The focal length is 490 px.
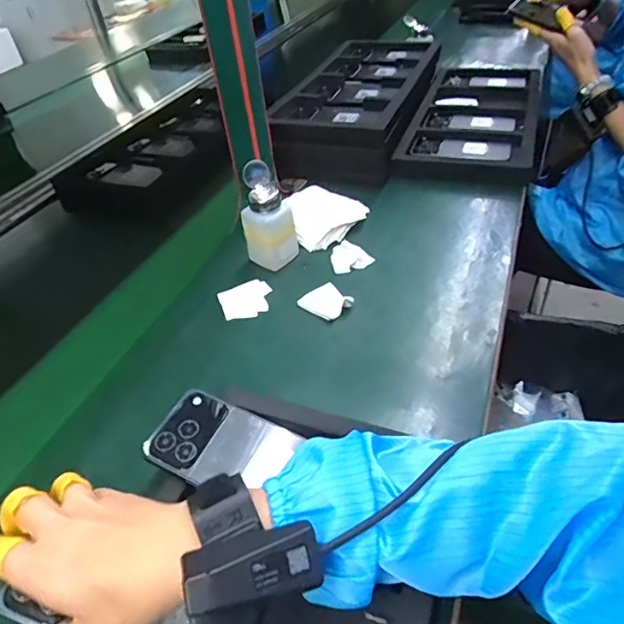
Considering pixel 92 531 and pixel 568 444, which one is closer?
pixel 568 444

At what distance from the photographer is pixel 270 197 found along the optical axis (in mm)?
594

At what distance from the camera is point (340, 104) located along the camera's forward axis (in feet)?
2.762

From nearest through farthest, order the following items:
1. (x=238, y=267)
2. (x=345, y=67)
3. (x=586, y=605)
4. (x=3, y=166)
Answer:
1. (x=586, y=605)
2. (x=238, y=267)
3. (x=345, y=67)
4. (x=3, y=166)

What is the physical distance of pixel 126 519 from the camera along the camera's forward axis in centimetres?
30.5

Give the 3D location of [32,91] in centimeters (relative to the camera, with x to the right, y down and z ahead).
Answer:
(-122.7, -96.5, 213.9)

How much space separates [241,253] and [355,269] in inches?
6.23

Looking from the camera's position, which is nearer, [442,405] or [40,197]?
[442,405]

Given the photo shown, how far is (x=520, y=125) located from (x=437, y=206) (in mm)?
274

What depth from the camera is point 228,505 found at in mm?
292

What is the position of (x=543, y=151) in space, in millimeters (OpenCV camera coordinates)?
(739, -513, 1553)

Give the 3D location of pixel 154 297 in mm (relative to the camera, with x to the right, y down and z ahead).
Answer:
(-194, -18, 605)

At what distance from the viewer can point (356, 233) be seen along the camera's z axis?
2.291ft

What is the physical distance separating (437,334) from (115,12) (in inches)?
90.63

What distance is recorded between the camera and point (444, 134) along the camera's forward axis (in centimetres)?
83.9

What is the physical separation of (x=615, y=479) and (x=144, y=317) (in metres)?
0.501

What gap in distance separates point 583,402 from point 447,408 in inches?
17.33

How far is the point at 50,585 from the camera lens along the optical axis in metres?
0.285

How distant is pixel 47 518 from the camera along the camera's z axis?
306mm

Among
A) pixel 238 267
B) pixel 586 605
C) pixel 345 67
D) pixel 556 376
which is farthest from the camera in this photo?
pixel 345 67

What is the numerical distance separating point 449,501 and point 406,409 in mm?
199

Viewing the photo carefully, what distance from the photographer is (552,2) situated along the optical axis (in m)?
0.787
